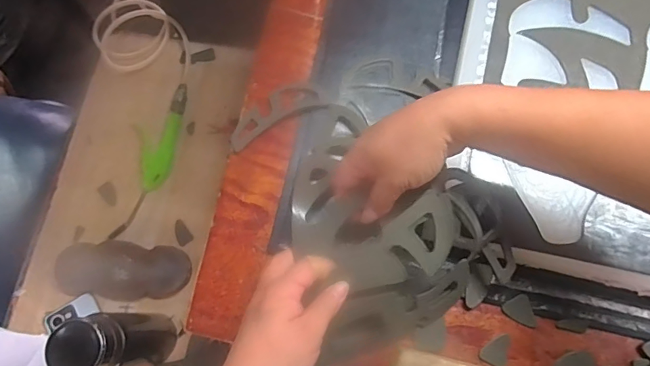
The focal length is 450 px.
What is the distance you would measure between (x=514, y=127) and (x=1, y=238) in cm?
100.0

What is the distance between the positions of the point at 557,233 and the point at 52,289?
0.696 meters

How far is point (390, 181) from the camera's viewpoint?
13.64 inches

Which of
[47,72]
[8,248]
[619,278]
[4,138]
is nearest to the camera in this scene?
[619,278]

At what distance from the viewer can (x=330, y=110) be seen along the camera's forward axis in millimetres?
462

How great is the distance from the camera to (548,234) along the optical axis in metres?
0.403

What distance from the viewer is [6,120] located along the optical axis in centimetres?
103.5

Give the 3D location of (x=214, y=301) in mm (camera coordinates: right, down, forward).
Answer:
(-107, 113, 423)

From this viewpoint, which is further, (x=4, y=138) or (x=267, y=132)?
(x=4, y=138)

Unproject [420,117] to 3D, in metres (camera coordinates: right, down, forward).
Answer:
(0.066, -0.046, 0.322)

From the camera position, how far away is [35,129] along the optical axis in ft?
3.349

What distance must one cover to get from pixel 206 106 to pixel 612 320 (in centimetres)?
62.3

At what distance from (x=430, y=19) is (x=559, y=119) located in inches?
10.19

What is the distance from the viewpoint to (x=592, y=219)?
0.407m

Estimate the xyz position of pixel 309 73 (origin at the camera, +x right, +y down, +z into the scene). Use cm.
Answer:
(-1.8, -11.6, 48.2)

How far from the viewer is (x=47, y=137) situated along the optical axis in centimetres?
99.8

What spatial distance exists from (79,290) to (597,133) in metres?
0.703

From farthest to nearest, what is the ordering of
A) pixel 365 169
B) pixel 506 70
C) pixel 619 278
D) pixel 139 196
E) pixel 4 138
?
pixel 4 138 > pixel 139 196 > pixel 506 70 > pixel 619 278 > pixel 365 169

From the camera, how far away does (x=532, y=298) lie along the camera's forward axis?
0.417m

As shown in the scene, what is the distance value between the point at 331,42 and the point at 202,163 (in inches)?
13.45

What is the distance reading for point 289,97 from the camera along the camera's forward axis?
475mm

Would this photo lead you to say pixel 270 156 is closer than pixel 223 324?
No
